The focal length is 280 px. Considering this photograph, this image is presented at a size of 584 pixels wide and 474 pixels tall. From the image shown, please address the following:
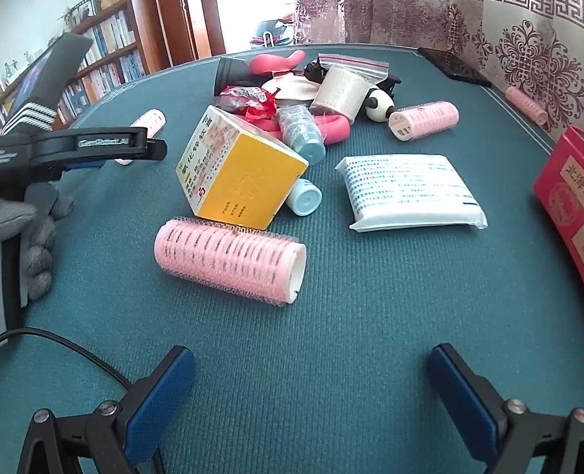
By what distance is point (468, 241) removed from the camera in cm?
13.5

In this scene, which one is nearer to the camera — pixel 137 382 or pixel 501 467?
pixel 501 467

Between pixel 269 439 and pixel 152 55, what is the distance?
5.010 feet

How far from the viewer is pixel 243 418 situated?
93 mm

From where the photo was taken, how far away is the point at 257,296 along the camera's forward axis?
0.375 feet

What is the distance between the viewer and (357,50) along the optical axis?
407 mm

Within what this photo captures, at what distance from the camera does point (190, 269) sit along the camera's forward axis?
11.9 centimetres

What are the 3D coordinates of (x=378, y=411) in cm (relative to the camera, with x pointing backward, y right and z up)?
(-8.9, 3.3, -6.7)

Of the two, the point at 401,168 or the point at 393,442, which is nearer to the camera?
the point at 393,442

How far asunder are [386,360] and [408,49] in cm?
57.5

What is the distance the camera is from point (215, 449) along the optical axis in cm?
8.5

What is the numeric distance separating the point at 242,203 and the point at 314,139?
0.055 meters

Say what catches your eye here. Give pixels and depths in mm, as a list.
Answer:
- dark phone [452, 67]: 333 mm
- yellow medicine box [239, 180]: 122 mm
- white tissue pack [411, 192]: 137 mm
- larger pink roller [230, 255]: 113 mm

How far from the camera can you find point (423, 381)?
93 mm

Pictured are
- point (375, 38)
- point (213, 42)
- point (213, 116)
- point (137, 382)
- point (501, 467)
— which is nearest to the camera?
point (501, 467)

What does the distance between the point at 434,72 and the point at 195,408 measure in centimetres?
47.9

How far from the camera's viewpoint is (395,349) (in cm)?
10.4

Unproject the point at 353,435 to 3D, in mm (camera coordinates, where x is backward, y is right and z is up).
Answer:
(-84, 22, -75)
